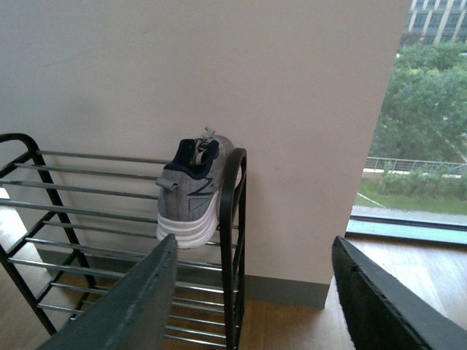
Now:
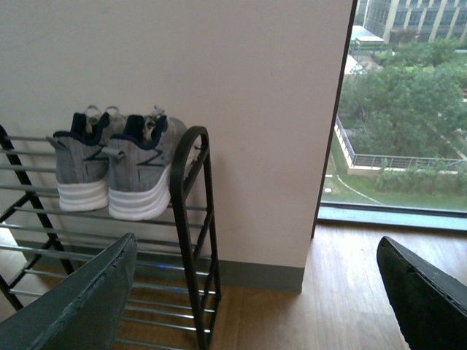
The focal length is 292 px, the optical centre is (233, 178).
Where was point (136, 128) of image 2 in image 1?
moved
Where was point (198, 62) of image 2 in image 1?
[202, 62]
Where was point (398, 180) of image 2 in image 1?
[401, 183]
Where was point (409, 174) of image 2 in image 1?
[412, 177]
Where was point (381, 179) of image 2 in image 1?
[384, 182]
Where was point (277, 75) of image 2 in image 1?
[281, 76]
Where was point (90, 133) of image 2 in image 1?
moved
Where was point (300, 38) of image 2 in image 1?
[305, 39]
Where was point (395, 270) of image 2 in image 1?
on the gripper
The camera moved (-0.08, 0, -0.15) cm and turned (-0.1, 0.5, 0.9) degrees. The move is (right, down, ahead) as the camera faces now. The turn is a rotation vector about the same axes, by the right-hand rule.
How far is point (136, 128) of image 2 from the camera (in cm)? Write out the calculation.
Match in image 1: it moved, so can't triangulate
Depth ~ 39.6 cm
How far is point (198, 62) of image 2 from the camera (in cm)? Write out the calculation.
Match in image 1: (202, 62)
Lens distortion: small
Without the rotation = (202, 62) rotated by (0.1, -0.5, -0.9) degrees = (198, 62)
Parallax in x = 198 - 198 = 0 px, too small to triangulate
Depth ~ 51.6 cm
